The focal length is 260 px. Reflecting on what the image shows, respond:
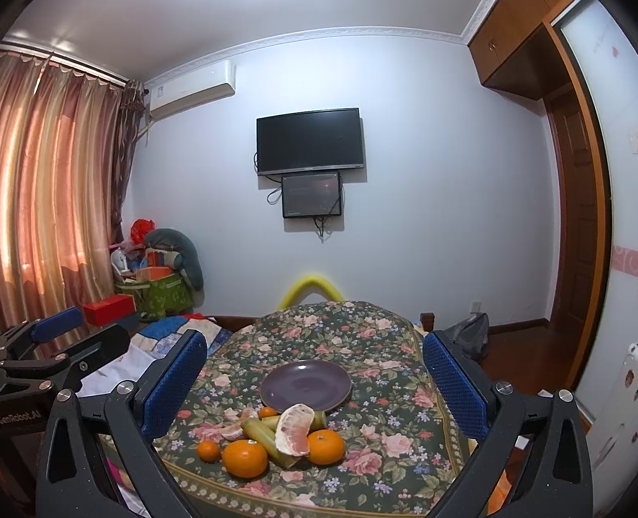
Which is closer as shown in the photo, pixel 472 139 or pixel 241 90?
pixel 472 139

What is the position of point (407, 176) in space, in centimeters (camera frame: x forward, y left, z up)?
(159.9, -60.0, 55.5)

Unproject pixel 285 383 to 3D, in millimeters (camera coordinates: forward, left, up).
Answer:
(519, 74, -277)

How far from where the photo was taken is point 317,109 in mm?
1594

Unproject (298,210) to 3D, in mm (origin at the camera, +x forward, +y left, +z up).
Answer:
(1647, 135, 317)

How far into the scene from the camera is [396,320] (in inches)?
34.24

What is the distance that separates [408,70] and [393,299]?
1.734 m

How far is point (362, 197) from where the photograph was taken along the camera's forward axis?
5.443 feet

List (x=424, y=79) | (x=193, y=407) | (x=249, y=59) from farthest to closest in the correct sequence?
(x=249, y=59) > (x=424, y=79) > (x=193, y=407)

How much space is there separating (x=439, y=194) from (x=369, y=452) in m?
1.656

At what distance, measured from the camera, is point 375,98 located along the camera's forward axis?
1530 mm

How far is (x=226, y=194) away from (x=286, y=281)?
784 mm

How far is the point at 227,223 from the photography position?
5.901 feet

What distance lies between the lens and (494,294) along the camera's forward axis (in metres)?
1.652

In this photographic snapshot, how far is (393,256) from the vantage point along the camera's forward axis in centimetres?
169.8

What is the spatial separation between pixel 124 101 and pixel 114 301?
1.845m

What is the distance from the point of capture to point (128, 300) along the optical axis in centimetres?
104.4

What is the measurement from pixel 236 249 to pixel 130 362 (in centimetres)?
118.9

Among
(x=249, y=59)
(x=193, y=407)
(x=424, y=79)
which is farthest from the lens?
(x=249, y=59)

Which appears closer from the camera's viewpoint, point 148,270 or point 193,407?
point 193,407

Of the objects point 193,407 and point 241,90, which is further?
point 241,90

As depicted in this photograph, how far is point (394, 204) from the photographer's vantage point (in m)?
1.641

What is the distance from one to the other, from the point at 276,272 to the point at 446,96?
1.836 meters
